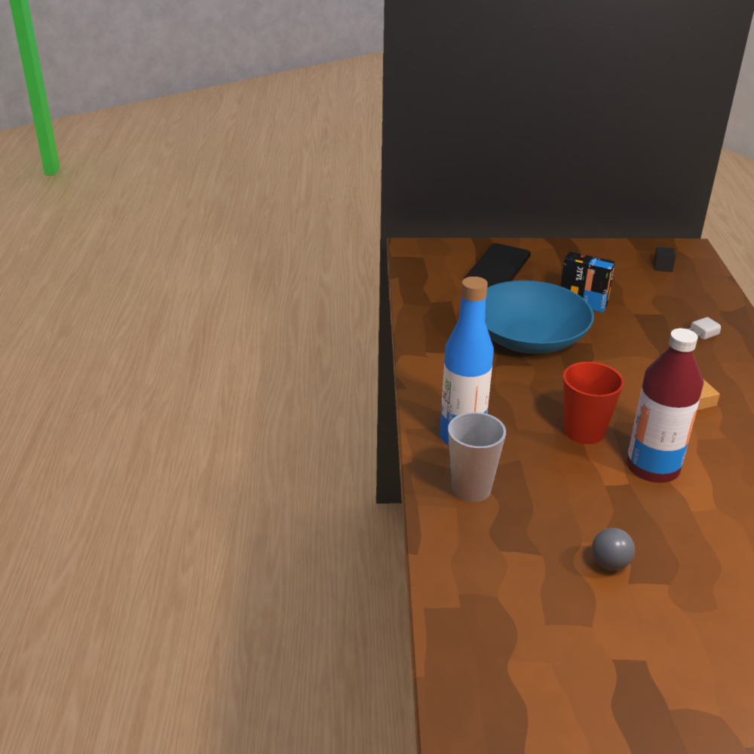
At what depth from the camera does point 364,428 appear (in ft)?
7.882

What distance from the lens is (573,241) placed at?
5.622 ft

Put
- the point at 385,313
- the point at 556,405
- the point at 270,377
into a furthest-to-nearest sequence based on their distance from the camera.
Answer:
the point at 270,377, the point at 385,313, the point at 556,405

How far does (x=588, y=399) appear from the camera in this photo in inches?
46.62

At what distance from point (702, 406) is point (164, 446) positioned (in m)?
1.430

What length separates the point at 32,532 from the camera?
2084 millimetres

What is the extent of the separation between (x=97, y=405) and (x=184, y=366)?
0.880ft

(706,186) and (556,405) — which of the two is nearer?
(556,405)

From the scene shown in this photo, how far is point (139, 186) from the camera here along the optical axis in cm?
360.6

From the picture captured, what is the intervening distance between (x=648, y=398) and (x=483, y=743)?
0.462 m

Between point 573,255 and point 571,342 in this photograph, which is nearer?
point 571,342

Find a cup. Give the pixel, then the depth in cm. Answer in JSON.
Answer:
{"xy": [587, 408], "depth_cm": 119.4}

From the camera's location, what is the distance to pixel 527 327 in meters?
1.463

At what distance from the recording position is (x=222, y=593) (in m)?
1.947

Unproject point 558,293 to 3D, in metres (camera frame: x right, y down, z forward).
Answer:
(0.286, -0.131, 1.482)

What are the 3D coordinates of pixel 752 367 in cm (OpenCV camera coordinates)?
(55.5, -1.4, 138.8)

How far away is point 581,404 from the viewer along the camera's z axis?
1.194m

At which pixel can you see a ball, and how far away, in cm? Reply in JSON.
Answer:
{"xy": [613, 549], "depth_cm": 102.6}

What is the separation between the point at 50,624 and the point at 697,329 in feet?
4.426
